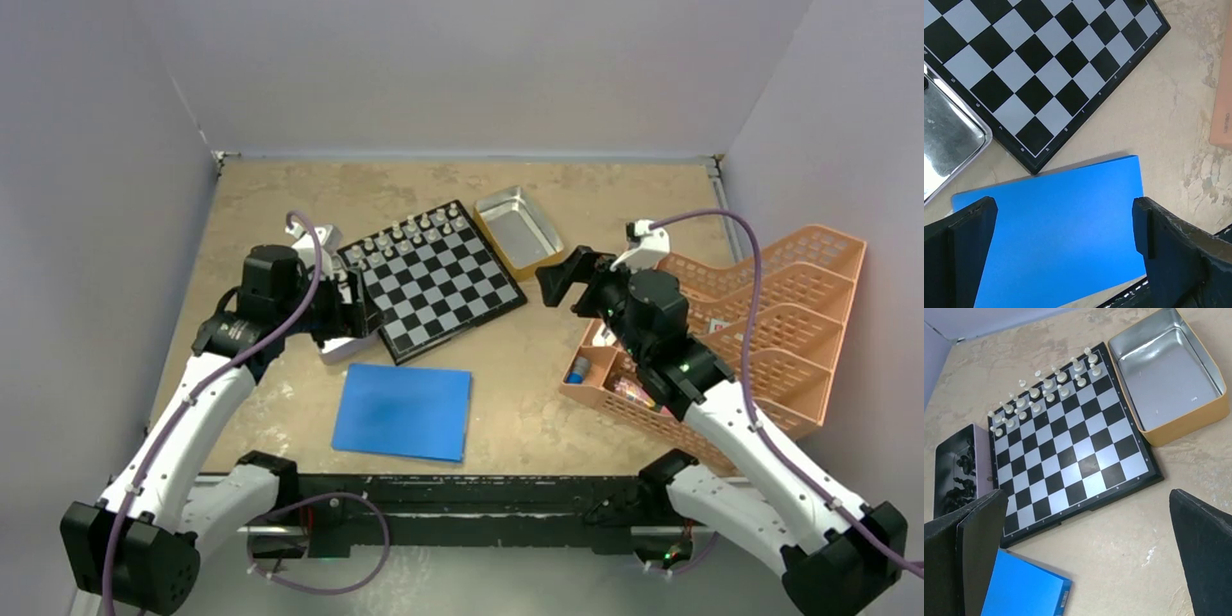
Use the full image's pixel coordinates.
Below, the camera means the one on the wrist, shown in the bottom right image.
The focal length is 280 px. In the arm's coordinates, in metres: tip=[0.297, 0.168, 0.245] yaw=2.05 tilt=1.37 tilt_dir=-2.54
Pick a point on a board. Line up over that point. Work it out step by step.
Board: at (1069, 445)
Where the gripper would land: (1182, 551)
Gap right in the image: about -0.149 m
Gap up in the image: about 0.172 m
Image right, in the arm's axes = (cos(yaw), sin(yaw)) = (cos(2.05), sin(2.05)) = (-0.461, 0.887)
Image up, in the arm's axes = (-sin(yaw), cos(yaw)) = (-0.887, -0.461)
Move = gap right * image right + gap up * image up = -0.149 * (-0.461, 0.887) + 0.172 * (-0.887, -0.461) = (-0.084, -0.211) m
Goal = tip + move = (0.297, 0.168) + (-0.084, -0.211) = (0.213, -0.043) m
Length of the move = sqrt((-0.084)^2 + (-0.211)^2) = 0.227 m
Already lined up (within 0.02 m)? 0.227 >= 0.02, so no
